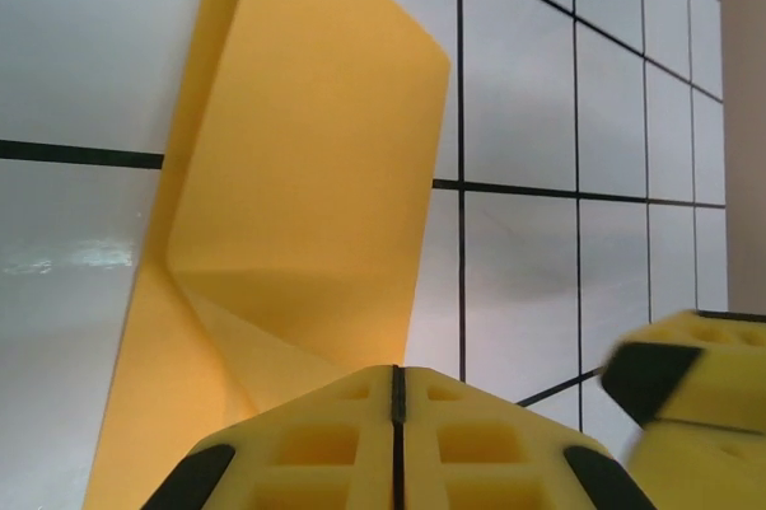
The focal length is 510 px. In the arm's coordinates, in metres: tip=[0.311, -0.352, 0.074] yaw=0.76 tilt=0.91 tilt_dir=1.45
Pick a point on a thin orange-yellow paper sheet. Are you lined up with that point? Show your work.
Thin orange-yellow paper sheet: pixel (276, 275)
Where the gripper would land, going straight down: (235, 341)
Offset right in the image ≈ 0.012 m
Offset up in the image ≈ 0.017 m
Image right, in the arm's axes = (cos(yaw), sin(yaw)) = (cos(0.76), sin(0.76)) = (0.725, 0.689)
Image up, in the arm's axes = (-sin(yaw), cos(yaw)) = (-0.689, 0.725)
Move = offset right * image right + offset up * image up = 0.012 * (0.725, 0.689) + 0.017 * (-0.689, 0.725) = (-0.003, 0.021) m
Goal = tip + move = (0.311, -0.352) + (-0.003, 0.021) = (0.308, -0.331) m
Distance to move = sqrt((-0.003)^2 + 0.021^2) = 0.021 m
Lined up (within 0.02 m)? 0.021 >= 0.02, so no
